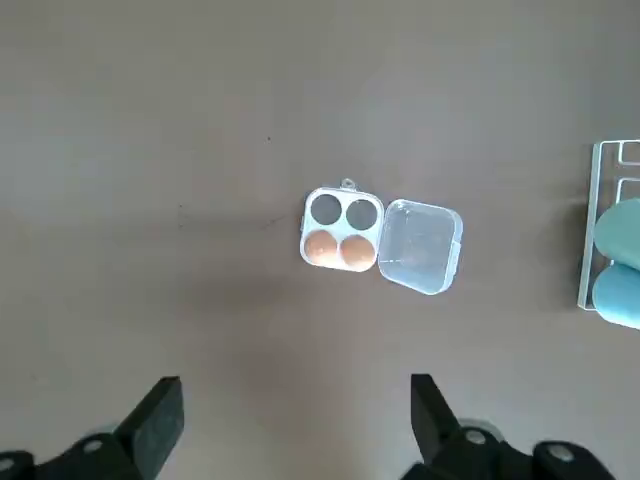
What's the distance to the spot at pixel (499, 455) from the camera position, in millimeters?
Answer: About 93 millimeters
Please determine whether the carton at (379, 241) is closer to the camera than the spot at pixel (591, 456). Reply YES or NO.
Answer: NO
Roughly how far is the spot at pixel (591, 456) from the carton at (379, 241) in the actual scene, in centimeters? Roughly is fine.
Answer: About 42 centimeters
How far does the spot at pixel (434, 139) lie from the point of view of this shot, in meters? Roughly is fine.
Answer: About 0.51 meters
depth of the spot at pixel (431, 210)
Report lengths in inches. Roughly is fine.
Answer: About 18 inches
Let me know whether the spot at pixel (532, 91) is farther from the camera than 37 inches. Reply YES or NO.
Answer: NO
